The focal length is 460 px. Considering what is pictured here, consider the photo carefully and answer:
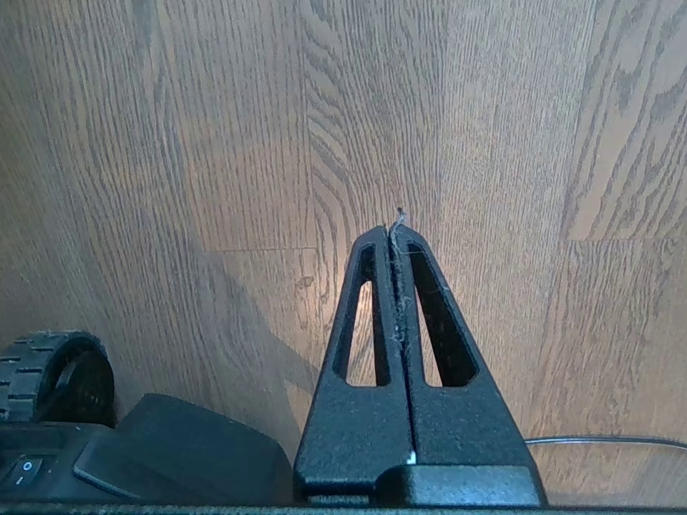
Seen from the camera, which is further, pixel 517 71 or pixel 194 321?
pixel 194 321

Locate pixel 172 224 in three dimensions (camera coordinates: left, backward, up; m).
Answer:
(0.178, -0.481, 0.034)

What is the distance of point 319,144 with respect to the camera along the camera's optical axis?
17.40 inches

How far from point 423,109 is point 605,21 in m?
0.169

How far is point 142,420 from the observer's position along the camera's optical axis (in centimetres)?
48.7

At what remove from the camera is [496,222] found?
0.462 meters

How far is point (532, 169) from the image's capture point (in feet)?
1.444

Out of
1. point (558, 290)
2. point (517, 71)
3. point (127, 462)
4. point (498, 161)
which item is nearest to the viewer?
point (127, 462)

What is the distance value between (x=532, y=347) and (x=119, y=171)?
48.0 cm

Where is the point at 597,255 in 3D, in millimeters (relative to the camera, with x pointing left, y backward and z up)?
(-264, -472, 2)

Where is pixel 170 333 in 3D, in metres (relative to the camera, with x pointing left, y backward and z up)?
(0.200, -0.535, -0.089)

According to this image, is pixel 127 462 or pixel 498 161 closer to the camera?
pixel 127 462

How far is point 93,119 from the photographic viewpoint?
44.0cm

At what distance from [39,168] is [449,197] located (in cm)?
40.8

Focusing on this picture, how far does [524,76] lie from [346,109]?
0.162 m

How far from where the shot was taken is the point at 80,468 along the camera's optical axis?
339mm

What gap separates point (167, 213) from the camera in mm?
476

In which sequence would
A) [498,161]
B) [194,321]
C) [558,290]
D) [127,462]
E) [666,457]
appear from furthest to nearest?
[666,457], [194,321], [558,290], [498,161], [127,462]

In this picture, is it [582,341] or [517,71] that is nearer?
[517,71]

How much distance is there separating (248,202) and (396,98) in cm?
17.7

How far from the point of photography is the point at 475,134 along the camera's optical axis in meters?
0.430

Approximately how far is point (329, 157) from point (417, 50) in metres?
0.124

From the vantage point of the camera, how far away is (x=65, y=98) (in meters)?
0.433
